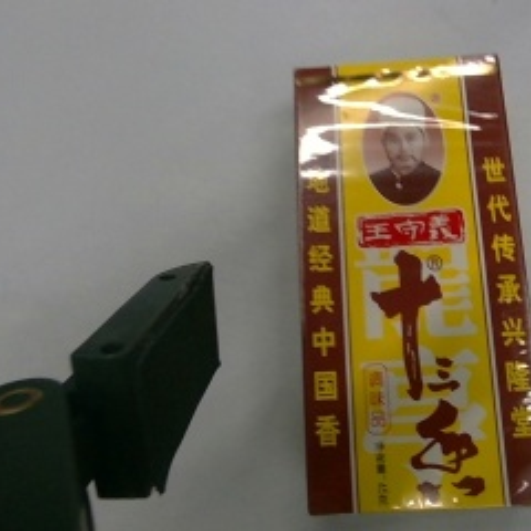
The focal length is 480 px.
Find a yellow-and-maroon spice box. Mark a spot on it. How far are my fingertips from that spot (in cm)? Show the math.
Where the fingertips would meet: pixel (377, 297), depth ≈ 11.4 cm
Yellow-and-maroon spice box: pixel (425, 423), depth ≈ 11.1 cm
Ahead = object depth − fingertip depth = 11.1 − 11.4 = -0.3 cm
Right of the fingertips ≈ 1.1 cm
Down from the fingertips ≈ 2.9 cm
Total distance = √(ahead² + right² + down²) = √((-0.3)² + 1.1² + 2.9²) = 3.1 cm
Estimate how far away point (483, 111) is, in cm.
12.4
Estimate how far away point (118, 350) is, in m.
0.068
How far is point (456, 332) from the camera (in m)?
0.114
